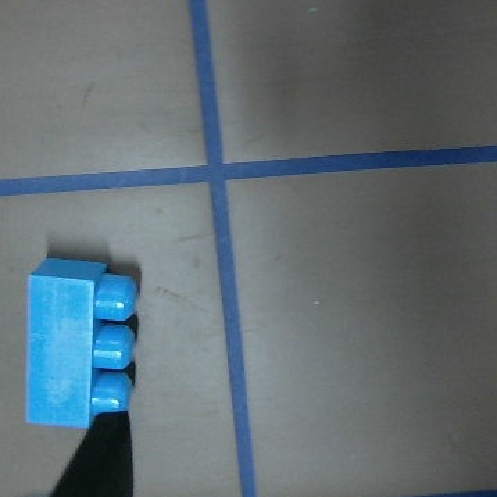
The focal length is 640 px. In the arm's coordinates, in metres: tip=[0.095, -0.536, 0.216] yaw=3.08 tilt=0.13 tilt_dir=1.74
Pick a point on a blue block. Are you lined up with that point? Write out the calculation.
Blue block: pixel (78, 347)
Where the gripper would land: (291, 198)
Error right in the image ≈ -0.124 m
Error up in the image ≈ -0.082 m
Image right, in the arm's axes = (cos(yaw), sin(yaw)) = (cos(3.08), sin(3.08)) = (-0.998, 0.062)
Image up, in the arm's axes = (-sin(yaw), cos(yaw)) = (-0.062, -0.998)
Move = error right × image right + error up × image up = -0.124 × (-0.998, 0.062) + (-0.082) × (-0.062, -0.998) = (0.129, 0.074) m
Goal = tip + move = (0.095, -0.536) + (0.129, 0.074) = (0.224, -0.462) m
Distance to move = √(0.129² + 0.074²) = 0.149 m
Lined up (within 0.02 m)? 0.149 ≥ 0.02, so no
